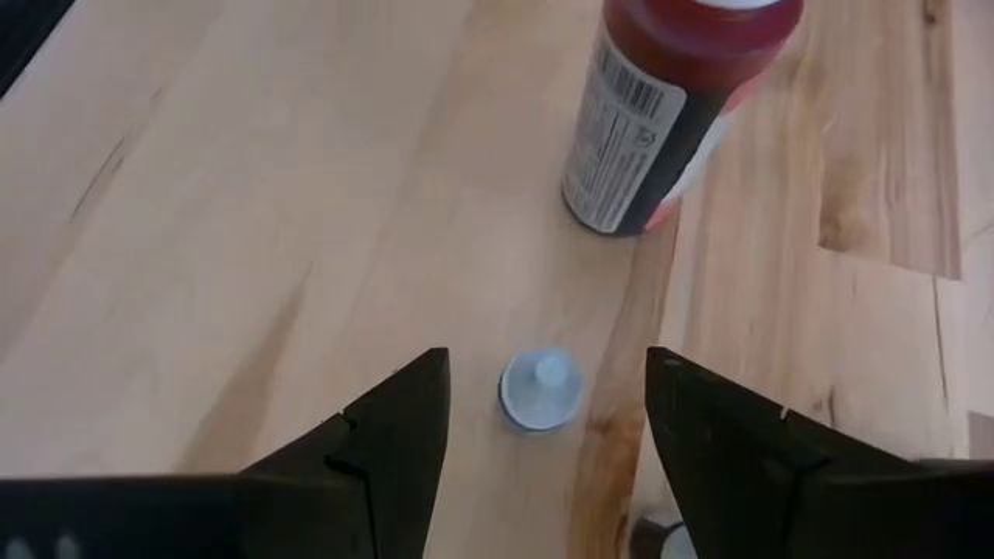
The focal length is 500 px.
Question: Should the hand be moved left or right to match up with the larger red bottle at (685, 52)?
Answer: right

